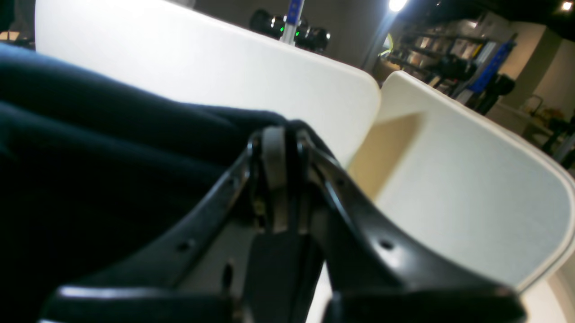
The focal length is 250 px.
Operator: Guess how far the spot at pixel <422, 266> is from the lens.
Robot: 5.1 centimetres
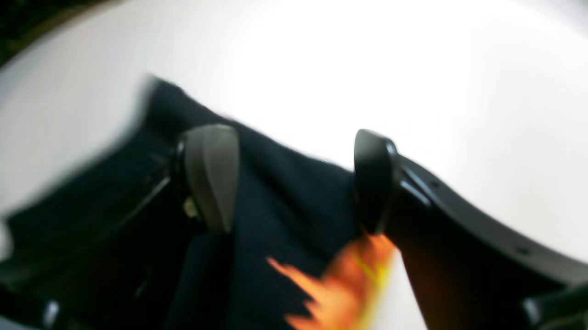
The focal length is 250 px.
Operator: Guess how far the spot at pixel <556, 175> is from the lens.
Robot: 18.1 centimetres
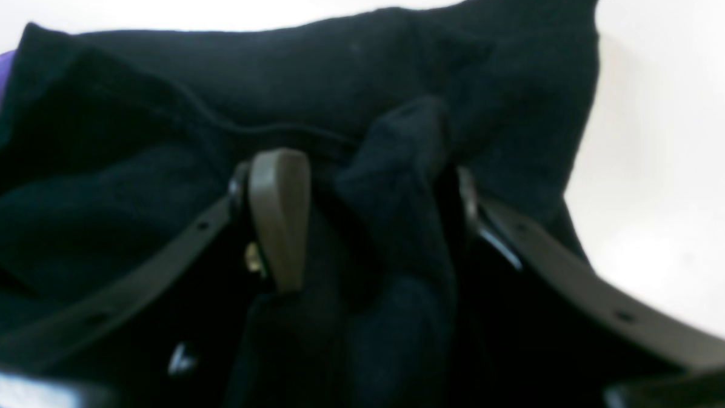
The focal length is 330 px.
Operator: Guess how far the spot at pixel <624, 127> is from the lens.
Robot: 11.6 centimetres
